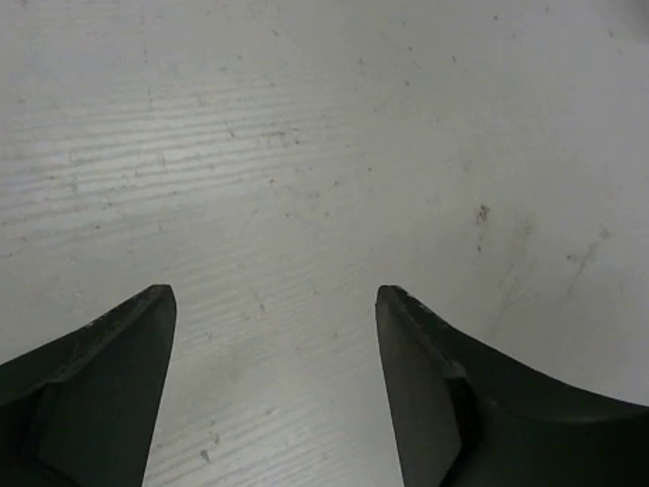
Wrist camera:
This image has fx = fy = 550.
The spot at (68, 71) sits 0.185 metres from the camera.
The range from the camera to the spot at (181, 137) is 0.204 metres.
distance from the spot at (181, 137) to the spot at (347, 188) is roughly 0.076 metres
